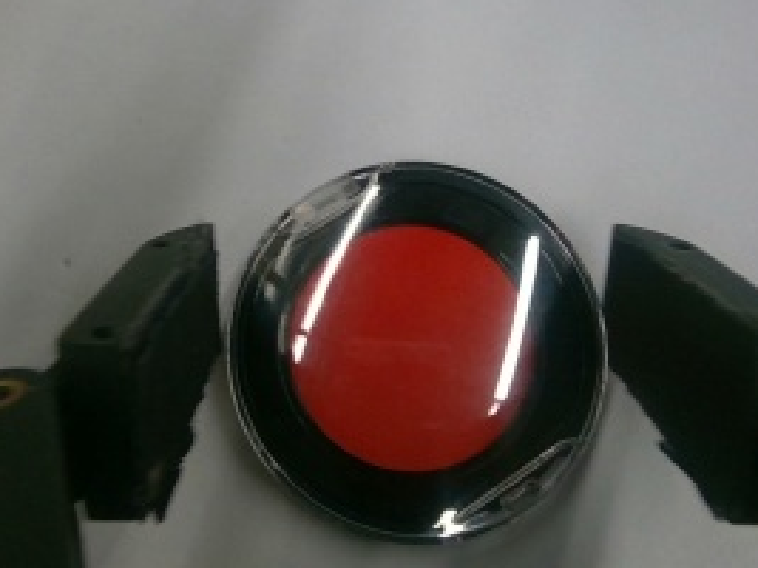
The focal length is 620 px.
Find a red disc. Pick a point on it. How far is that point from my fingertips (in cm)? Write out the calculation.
Where the fingertips would meet: pixel (410, 268), depth ≈ 11.4 cm
Red disc: pixel (401, 319), depth ≈ 10.4 cm
Forward = object depth - fingertip depth = 10.4 - 11.4 = -1.0 cm
Right of the fingertips ≈ -0.2 cm
Down from the fingertips ≈ 0.8 cm
Total distance = sqrt(forward^2 + right^2 + down^2) = sqrt((-1.0)^2 + (-0.2)^2 + 0.8^2) = 1.3 cm
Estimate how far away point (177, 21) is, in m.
0.134
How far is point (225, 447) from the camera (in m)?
0.108
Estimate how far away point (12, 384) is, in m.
0.064
